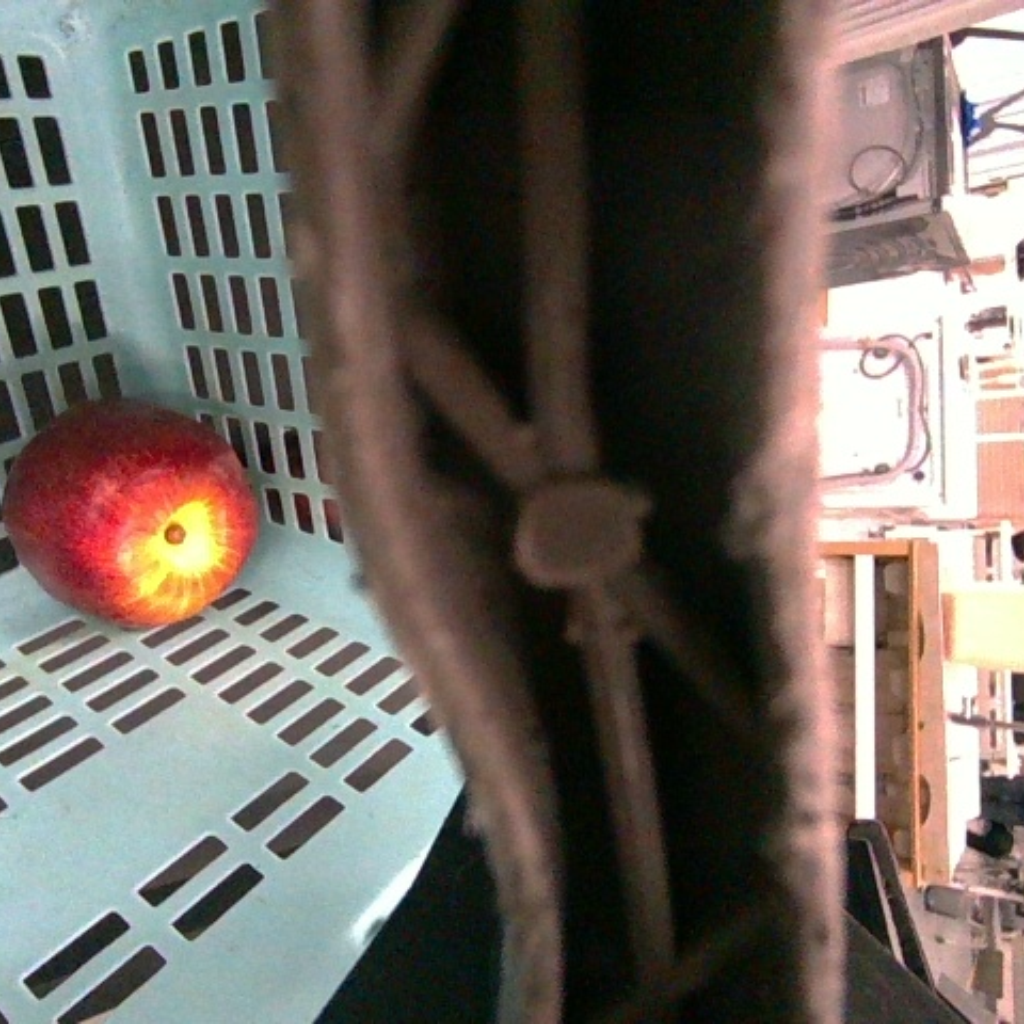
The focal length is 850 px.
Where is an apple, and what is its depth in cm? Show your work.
Pixel: (131, 515)
Edge pixels: (9, 472), (250, 552)
Apparent size = √((250 − 9)² + (552 − 472)²) = 254 px
Physical size ≈ 8.0 cm
Distance from the camera = focal length × physical size ÷ apparent size = 850 × 8.0 ÷ 254 = 26.8 cm
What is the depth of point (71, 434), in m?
0.275
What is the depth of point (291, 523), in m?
0.323
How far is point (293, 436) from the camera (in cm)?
31.0
